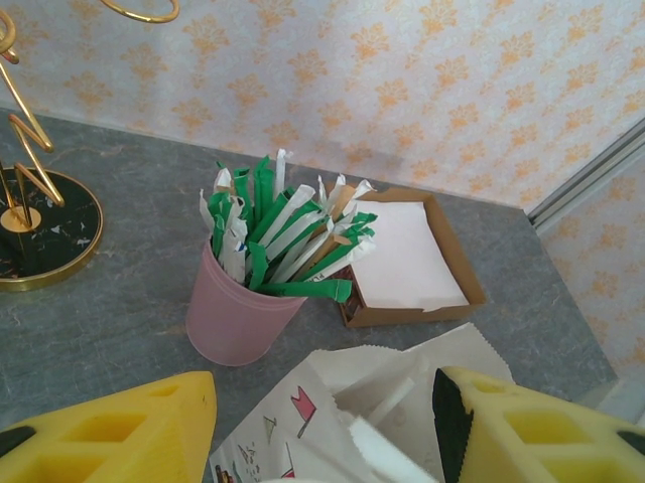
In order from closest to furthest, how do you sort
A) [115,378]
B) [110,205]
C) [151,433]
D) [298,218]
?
1. [151,433]
2. [298,218]
3. [115,378]
4. [110,205]

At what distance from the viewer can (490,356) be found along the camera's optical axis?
0.737 ft

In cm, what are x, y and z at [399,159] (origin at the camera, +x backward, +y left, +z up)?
(-73.5, -15.2, 15.4)

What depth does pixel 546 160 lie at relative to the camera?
30.84 inches

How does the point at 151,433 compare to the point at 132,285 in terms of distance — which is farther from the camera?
the point at 132,285

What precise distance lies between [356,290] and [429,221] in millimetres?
245

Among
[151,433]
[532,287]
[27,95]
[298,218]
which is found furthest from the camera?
[532,287]

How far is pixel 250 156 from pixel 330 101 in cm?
15.6

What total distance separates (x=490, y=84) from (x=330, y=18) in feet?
0.935

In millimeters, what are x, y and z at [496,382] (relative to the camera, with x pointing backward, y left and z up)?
(-79, -36, -28)

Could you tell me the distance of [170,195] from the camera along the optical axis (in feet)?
1.784

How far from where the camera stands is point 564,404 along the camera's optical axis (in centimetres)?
7.0

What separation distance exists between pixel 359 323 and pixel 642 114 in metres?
0.659

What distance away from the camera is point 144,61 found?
0.533 meters

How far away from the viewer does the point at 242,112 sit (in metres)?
0.614

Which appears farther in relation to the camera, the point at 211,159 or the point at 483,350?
the point at 211,159

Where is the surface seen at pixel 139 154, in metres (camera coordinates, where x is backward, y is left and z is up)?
(-0.566, 0.256, 0.127)

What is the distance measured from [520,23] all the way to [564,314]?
502mm

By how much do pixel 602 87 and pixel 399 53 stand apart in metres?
0.366

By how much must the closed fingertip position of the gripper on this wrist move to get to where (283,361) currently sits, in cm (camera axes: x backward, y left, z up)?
(-37.2, 4.1, -10.6)

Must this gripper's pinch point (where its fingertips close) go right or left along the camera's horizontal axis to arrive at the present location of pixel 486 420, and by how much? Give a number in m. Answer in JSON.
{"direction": "right", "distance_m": 0.027}

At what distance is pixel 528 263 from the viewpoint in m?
0.776

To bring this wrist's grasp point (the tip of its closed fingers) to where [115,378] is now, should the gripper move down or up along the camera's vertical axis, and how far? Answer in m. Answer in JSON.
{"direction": "down", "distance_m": 0.100}

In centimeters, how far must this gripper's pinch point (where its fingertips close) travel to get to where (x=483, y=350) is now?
16.4

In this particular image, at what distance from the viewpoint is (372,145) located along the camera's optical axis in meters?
0.700

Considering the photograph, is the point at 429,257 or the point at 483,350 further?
the point at 429,257

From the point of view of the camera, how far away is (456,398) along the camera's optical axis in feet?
0.252
